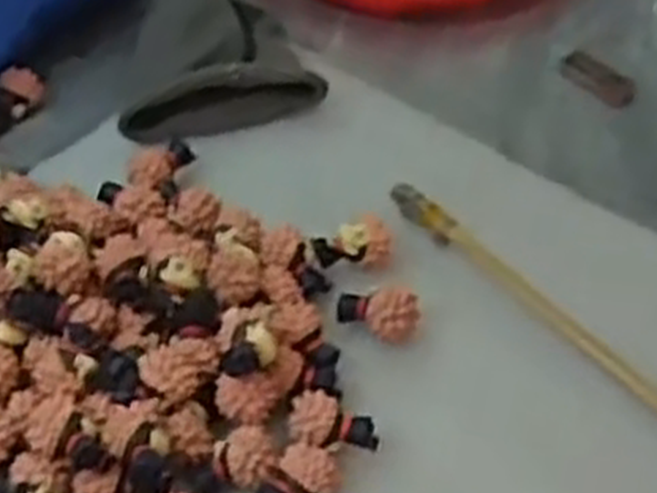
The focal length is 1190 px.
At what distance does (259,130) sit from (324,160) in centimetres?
3.2

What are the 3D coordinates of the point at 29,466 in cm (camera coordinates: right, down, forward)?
(-10.0, 7.4, 38.5)

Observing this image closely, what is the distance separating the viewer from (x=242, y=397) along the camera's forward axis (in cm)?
40.4

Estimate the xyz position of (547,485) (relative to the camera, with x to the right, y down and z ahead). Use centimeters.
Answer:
(7.4, 8.3, 41.8)

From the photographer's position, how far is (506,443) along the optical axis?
428mm

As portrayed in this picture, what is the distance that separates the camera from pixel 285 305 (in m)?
0.441

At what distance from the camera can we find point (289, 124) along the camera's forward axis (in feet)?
1.704

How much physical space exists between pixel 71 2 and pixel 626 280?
0.278 metres

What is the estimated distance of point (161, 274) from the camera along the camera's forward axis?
0.429m

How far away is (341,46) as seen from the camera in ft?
1.851

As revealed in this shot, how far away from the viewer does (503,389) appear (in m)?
0.441

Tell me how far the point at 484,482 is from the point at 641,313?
9.4 centimetres

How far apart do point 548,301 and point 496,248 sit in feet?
0.103

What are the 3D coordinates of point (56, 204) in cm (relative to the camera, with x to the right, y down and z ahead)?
(-10.7, -1.6, 45.5)

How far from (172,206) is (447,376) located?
0.417ft

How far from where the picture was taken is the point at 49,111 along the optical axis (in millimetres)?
551

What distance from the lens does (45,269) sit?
0.426 meters
